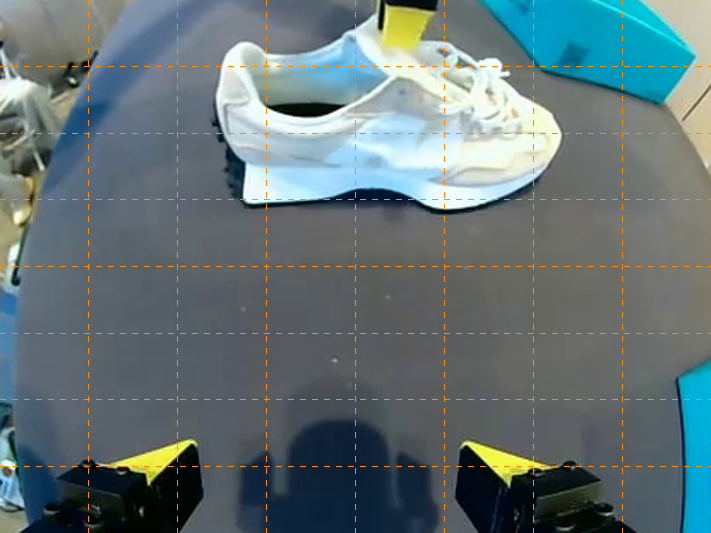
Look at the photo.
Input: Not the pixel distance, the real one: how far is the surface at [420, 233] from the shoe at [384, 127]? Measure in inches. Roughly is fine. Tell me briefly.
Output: 4 inches
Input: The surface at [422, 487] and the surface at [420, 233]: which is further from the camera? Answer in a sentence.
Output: The surface at [420, 233] is more distant.
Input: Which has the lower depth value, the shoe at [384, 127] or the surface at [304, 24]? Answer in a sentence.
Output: The nearer one is the shoe at [384, 127].
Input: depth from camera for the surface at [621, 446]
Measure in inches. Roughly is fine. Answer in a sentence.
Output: The depth is 9 inches.
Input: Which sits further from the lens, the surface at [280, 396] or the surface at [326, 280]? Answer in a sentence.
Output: It's the surface at [326, 280].
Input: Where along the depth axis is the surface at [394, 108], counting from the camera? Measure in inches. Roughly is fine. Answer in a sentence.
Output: I'd estimate 8 inches.
